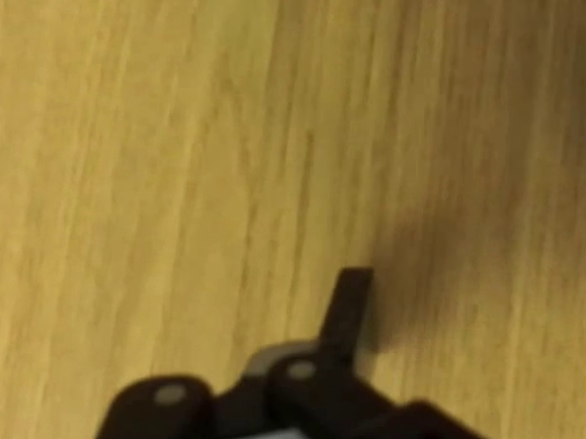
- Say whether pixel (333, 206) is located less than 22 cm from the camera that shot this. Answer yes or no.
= Yes.
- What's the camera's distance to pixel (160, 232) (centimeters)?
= 17
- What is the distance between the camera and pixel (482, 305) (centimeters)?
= 15
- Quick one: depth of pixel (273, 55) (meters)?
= 0.16
